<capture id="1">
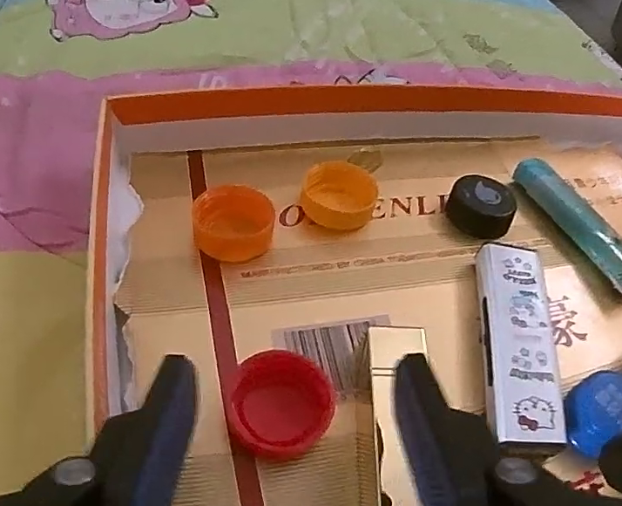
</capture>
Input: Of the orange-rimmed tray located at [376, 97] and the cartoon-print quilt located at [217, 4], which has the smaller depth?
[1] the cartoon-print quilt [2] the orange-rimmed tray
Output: [2]
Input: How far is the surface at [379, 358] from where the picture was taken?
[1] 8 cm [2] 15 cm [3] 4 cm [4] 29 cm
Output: [2]
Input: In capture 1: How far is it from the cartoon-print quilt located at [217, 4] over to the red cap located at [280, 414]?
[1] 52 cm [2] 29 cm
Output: [2]
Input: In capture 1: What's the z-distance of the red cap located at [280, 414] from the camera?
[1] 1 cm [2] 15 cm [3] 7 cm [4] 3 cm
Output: [2]
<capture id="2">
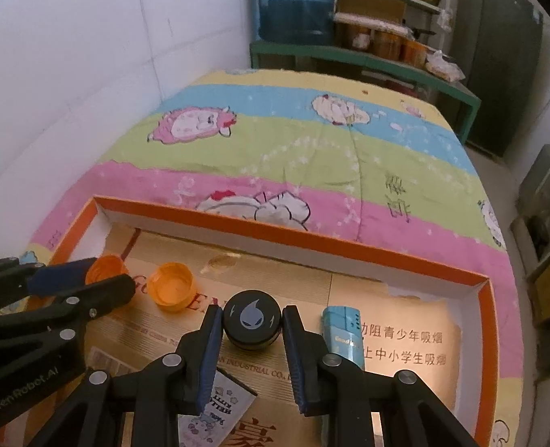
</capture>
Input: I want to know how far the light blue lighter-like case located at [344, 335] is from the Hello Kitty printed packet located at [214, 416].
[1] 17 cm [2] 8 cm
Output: [2]
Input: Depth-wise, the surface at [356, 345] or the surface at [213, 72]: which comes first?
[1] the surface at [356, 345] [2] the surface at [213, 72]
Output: [1]
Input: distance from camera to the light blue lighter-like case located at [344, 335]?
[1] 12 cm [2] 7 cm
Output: [1]
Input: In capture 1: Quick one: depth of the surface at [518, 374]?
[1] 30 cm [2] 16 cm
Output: [2]
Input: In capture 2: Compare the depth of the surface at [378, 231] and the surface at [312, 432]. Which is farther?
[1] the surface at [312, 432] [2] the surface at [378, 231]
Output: [2]
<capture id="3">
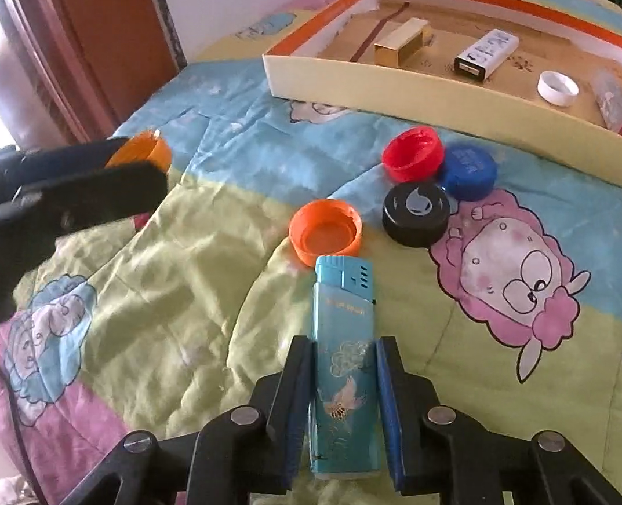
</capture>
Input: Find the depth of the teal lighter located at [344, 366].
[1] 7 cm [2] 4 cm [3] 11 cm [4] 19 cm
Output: [3]
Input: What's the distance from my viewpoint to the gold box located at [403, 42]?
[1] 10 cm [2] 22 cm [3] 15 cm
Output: [2]
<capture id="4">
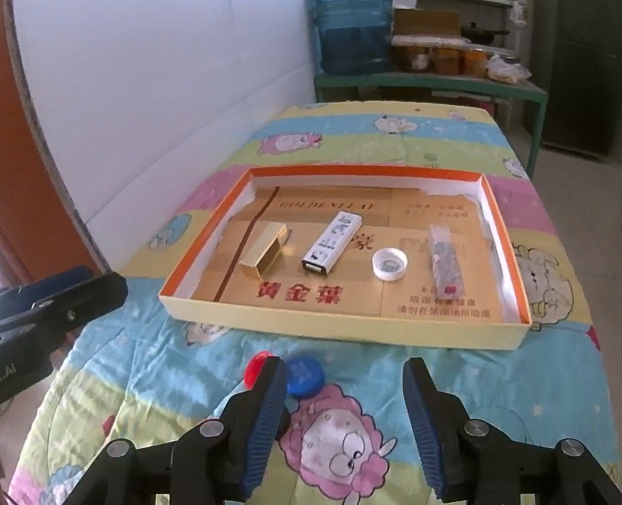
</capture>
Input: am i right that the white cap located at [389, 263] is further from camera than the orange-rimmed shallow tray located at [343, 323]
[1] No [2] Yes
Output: [2]
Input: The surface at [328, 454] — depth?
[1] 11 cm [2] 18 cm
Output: [2]
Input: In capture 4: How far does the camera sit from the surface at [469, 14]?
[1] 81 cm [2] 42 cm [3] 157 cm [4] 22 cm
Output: [3]
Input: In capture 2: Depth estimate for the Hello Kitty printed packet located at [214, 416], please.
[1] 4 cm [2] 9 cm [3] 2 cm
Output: [2]
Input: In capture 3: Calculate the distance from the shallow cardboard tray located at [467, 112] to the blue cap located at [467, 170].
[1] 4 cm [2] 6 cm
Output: [1]
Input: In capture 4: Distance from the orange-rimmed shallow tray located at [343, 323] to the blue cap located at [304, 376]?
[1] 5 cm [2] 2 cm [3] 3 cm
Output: [1]
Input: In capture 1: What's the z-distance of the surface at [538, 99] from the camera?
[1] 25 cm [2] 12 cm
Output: [1]
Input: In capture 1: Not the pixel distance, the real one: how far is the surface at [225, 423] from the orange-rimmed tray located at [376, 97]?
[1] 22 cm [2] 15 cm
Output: [2]
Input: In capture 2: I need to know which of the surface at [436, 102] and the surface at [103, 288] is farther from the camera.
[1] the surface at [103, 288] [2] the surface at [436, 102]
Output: [2]
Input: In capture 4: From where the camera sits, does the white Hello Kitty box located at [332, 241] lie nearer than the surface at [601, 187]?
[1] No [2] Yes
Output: [2]
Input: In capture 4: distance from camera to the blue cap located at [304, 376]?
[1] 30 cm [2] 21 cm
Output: [2]
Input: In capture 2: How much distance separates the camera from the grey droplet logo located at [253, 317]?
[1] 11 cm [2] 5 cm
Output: [1]
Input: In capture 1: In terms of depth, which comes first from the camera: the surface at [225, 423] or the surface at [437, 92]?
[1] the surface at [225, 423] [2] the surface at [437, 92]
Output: [1]
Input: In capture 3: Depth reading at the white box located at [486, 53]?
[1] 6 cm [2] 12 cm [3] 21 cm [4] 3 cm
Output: [3]
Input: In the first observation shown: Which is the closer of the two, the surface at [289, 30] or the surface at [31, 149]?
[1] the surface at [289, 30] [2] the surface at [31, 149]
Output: [2]
